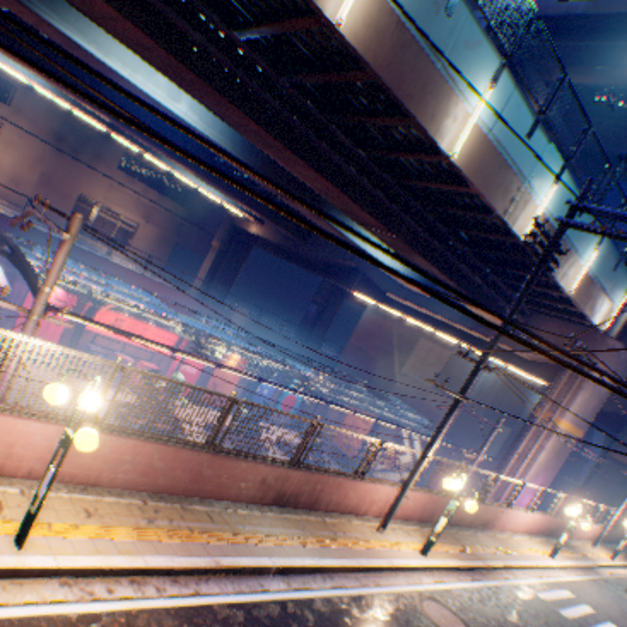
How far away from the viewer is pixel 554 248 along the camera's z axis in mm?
13947

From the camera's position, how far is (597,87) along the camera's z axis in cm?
3772

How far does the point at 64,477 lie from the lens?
8237 millimetres

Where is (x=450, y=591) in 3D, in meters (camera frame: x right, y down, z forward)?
(3.38, 6.98, 13.11)

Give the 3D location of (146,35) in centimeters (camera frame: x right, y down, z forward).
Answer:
(-372, -596, 1260)

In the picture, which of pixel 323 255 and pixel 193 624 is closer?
pixel 193 624

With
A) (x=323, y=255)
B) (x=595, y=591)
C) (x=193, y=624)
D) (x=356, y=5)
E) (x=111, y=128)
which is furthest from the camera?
(x=323, y=255)

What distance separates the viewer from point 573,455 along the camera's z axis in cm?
7983

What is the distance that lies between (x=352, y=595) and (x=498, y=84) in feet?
42.2

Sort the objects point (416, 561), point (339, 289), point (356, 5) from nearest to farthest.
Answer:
1. point (356, 5)
2. point (416, 561)
3. point (339, 289)

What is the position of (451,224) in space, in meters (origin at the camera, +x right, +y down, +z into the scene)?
(4.91, -3.03, 20.94)

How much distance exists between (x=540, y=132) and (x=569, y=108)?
30007 millimetres

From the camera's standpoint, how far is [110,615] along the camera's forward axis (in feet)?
20.7

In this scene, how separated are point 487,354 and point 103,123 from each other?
93.9 ft

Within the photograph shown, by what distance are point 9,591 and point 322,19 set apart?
11172mm

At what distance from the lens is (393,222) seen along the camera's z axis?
64.9 feet

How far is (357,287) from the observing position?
3729cm

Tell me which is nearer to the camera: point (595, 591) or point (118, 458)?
point (118, 458)

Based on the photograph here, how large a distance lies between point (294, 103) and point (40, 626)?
13758 mm

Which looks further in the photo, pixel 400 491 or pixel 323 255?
pixel 323 255

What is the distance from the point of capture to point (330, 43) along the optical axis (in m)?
13.1

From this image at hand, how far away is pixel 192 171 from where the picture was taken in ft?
107

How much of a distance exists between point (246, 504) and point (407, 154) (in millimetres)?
10488
